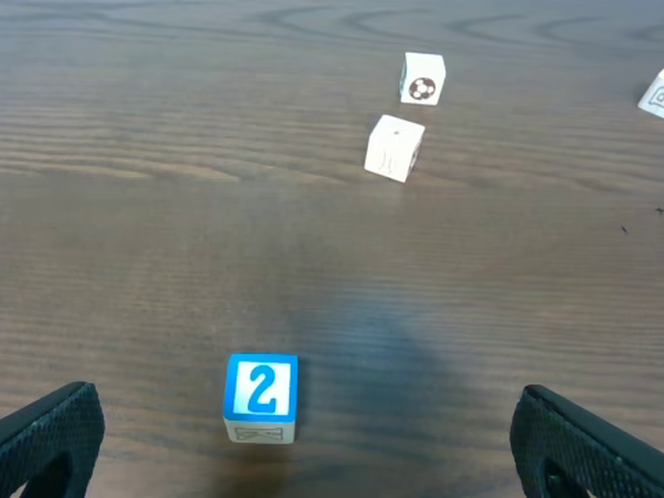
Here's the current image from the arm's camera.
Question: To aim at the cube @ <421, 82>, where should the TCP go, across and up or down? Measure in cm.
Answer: right: 9 cm; up: 3 cm

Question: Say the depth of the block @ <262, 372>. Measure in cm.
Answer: about 19 cm

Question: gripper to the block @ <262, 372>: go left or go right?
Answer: left

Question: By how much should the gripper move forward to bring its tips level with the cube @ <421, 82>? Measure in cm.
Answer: about 31 cm

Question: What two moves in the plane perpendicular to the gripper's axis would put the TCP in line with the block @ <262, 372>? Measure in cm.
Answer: left: 2 cm; down: 6 cm

